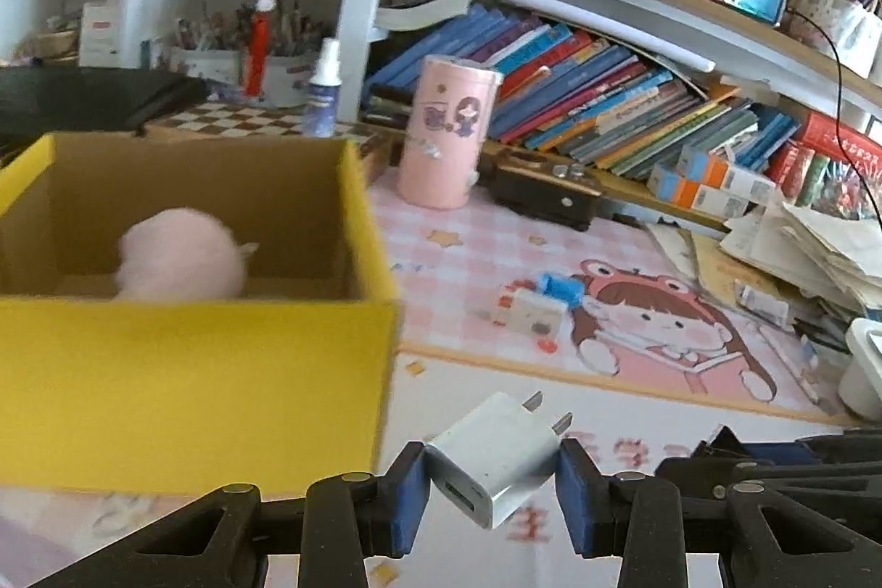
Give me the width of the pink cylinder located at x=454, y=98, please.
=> 8.1 cm.
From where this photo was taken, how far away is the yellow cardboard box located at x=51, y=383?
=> 16.4 cm.
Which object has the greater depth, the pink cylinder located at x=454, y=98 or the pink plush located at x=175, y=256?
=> The pink cylinder.
